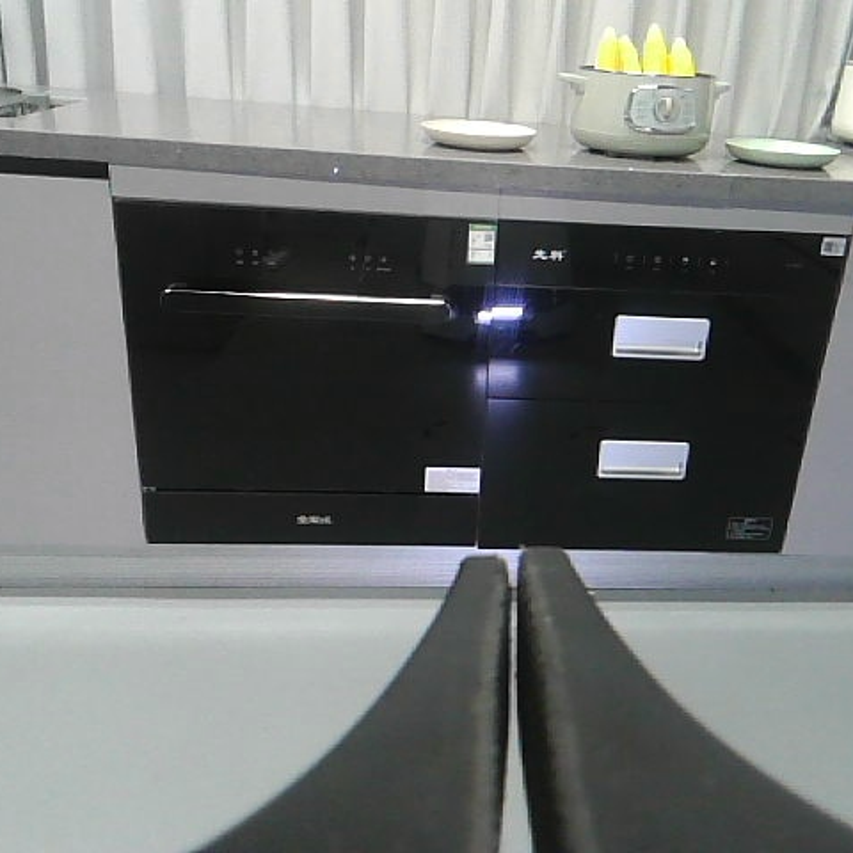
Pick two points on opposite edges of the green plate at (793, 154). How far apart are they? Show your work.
Real span ~ 18.1 cm
Endpoints: (727, 150), (837, 157)
Span in pixels = sqrt((837 - 727)**2 + (157 - 150)**2) = 110 px
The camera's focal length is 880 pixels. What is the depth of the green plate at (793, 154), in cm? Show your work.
Depth = focal length * real span / span in pixels = 880 * 18.1 / 110 = 144.8 cm
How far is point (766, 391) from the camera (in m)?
1.563
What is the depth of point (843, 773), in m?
1.323
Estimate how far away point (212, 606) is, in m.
1.589
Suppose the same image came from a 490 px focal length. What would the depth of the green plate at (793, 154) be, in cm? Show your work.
Depth = focal length * real span / span in pixels = 490 * 18.1 / 110 = 80.6 cm
